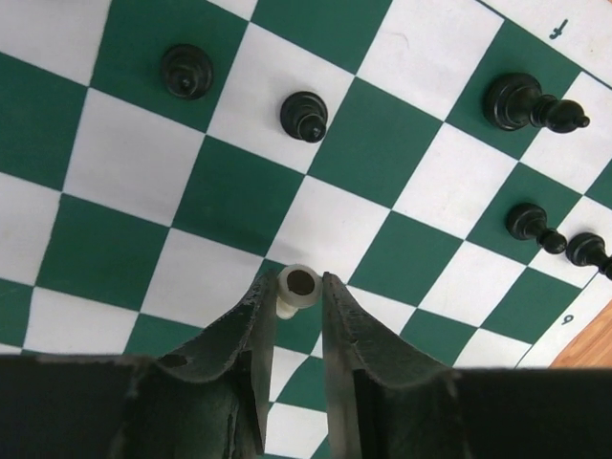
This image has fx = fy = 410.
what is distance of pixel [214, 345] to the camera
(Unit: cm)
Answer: I'd say 8.3 centimeters.
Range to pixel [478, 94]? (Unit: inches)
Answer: I'd estimate 5.7 inches.
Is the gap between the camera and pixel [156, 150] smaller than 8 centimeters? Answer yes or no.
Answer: no
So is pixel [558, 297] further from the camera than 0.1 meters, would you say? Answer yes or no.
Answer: yes
